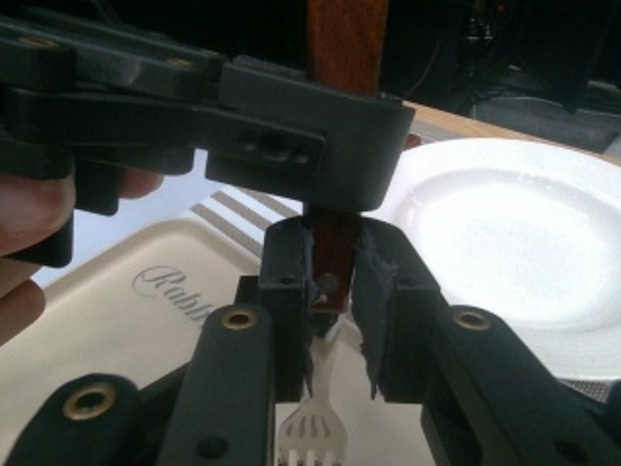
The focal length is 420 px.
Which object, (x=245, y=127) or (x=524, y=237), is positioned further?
(x=524, y=237)

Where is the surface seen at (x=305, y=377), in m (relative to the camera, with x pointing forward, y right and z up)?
(0.079, -0.001, -0.027)

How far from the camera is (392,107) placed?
0.072m

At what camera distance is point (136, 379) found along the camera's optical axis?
0.236m

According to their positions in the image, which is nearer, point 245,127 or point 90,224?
point 245,127

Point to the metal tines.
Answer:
(315, 428)

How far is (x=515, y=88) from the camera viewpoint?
190.9 centimetres

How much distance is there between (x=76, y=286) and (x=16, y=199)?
0.239 m

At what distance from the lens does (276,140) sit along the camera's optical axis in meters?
0.068

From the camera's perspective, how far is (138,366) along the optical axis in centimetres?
24.3

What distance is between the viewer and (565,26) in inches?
58.56

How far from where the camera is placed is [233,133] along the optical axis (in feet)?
0.221

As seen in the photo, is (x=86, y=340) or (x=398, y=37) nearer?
(x=86, y=340)

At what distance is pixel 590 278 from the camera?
0.883 ft

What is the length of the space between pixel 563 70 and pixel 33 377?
5.883ft

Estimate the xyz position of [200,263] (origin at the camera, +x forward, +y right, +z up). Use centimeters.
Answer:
(30.3, -8.0, -2.2)

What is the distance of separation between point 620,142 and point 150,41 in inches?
68.65

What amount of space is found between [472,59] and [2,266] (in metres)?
1.854
